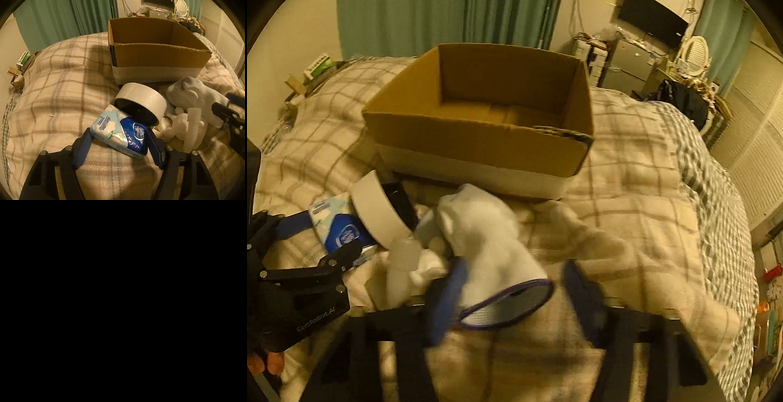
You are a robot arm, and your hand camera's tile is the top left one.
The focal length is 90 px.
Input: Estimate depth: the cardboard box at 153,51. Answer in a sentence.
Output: From the viewpoint of this photo, the cardboard box at 153,51 is 11.3 centimetres away.
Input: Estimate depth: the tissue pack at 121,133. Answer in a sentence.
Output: From the viewpoint of this photo, the tissue pack at 121,133 is 10.3 centimetres away.
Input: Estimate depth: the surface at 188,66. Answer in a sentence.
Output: From the viewpoint of this photo, the surface at 188,66 is 13.6 centimetres away.
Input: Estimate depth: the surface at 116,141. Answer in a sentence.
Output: From the viewpoint of this photo, the surface at 116,141 is 9.8 centimetres away.
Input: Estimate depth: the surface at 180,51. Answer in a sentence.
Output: From the viewpoint of this photo, the surface at 180,51 is 10.9 centimetres away.
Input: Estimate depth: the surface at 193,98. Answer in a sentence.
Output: From the viewpoint of this photo, the surface at 193,98 is 11.4 centimetres away.
